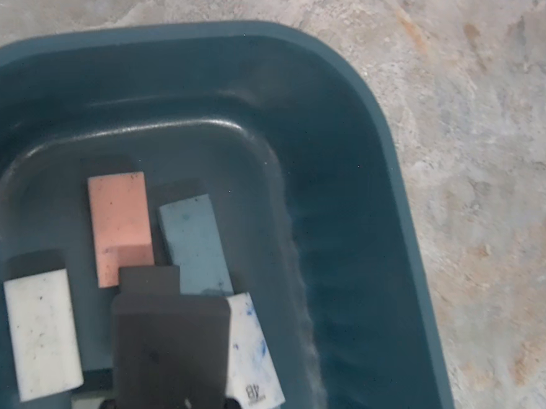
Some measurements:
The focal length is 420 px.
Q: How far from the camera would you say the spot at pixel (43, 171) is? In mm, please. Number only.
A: 161
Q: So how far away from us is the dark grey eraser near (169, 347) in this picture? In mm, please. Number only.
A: 85
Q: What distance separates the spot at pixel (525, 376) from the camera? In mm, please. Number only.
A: 277
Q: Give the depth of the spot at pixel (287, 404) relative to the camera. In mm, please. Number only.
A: 206
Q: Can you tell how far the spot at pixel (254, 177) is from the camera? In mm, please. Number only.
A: 207
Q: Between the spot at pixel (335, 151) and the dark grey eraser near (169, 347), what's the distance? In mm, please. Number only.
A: 116
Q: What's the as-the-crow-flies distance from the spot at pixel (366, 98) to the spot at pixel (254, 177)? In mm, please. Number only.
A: 67
